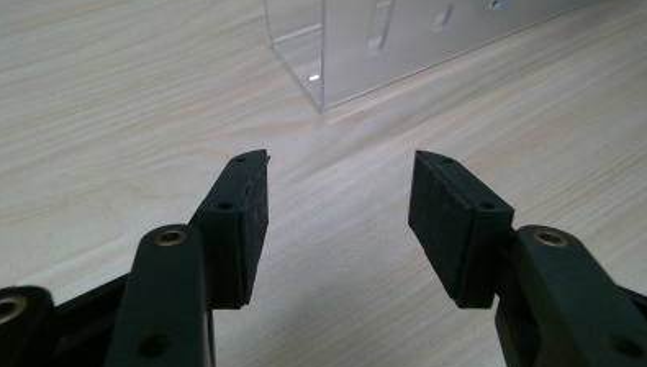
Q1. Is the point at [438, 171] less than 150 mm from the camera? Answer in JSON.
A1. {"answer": true}

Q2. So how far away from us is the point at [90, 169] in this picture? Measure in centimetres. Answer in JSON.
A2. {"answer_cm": 16.8}

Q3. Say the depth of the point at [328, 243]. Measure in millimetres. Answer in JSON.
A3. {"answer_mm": 151}

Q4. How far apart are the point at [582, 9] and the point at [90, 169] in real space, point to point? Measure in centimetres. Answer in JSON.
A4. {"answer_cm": 31.5}

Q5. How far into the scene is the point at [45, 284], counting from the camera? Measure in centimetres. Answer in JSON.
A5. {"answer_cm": 13.9}

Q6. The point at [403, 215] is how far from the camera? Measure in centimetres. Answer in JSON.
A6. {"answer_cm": 15.8}

